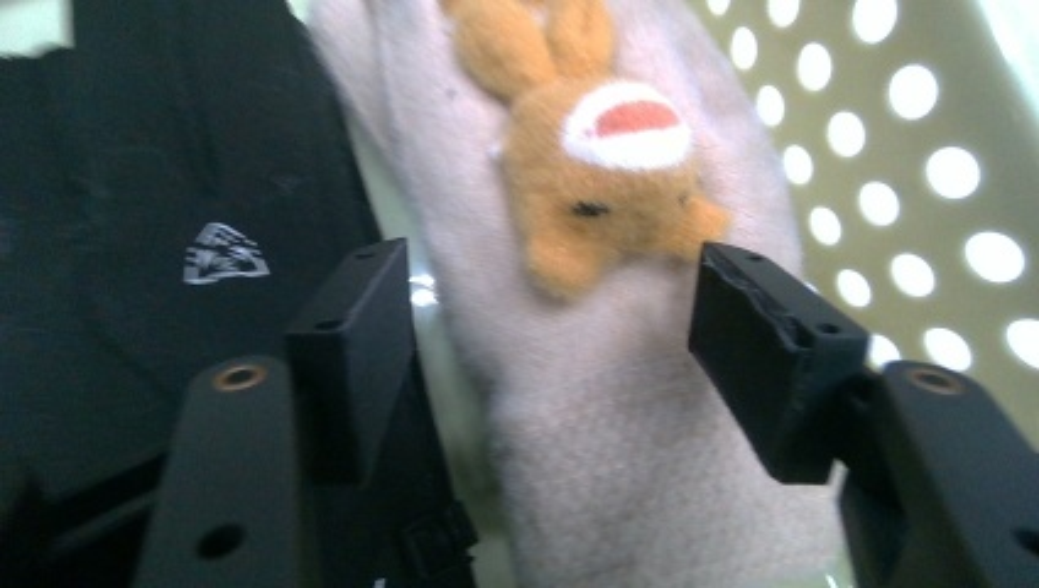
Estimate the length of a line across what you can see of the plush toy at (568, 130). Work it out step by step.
Actual span ≈ 3.4 cm
Edges: (503, 152), (668, 98)
Span in the image = sqrt((668 - 503)^2 + (152 - 98)^2) = 174 px
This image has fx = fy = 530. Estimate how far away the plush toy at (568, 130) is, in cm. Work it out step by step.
Distance = focal length * actual span / span in the image = 530 * 3.4 / 174 = 10.4 cm
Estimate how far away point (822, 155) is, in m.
0.11
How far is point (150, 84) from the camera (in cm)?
11.9
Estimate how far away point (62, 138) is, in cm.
11.6
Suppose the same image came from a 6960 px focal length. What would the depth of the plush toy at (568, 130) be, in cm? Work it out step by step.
Distance = focal length * actual span / span in the image = 6960 * 3.4 / 174 = 136.0 cm
